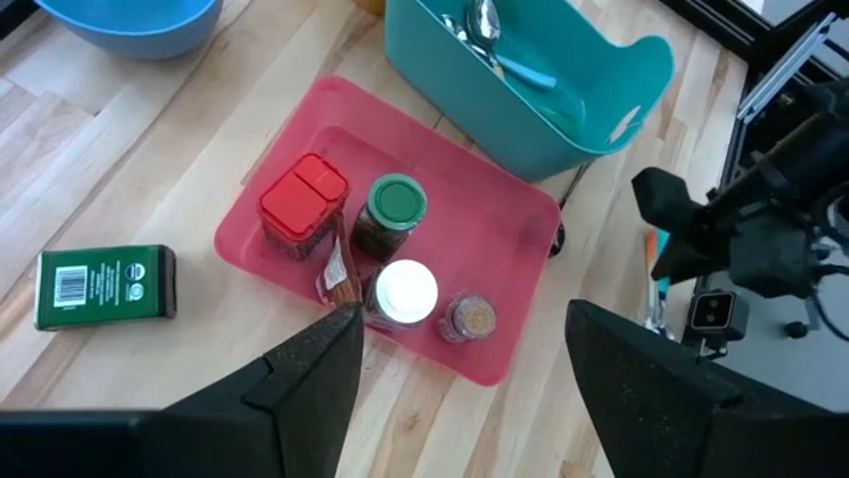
Compared with the pink tray at (482,238), the red-lidded container at (305,198) sits to the left in the photo.
In this shot, the vertical image direction of the small green box at (108,284) with respect to the green-lidded jar at (393,211) is down.
In the image, the sideways direction toward the green-lidded jar at (393,211) for the gripper is left.
The sideways direction that takes the gripper away from the small green box at (108,284) is right.
